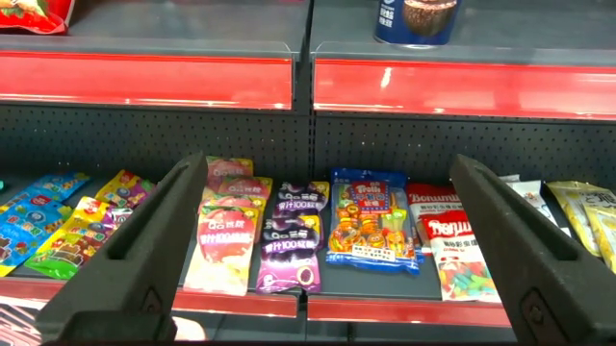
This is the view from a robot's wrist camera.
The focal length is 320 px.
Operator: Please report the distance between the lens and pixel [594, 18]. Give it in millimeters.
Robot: Roughly 325 mm.
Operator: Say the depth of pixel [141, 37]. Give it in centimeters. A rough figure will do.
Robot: Roughly 28 cm.
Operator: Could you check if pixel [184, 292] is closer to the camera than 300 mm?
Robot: No.
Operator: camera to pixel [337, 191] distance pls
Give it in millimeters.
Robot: Roughly 656 mm.
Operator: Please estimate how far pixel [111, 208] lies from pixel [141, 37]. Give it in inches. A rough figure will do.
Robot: Roughly 20 in.
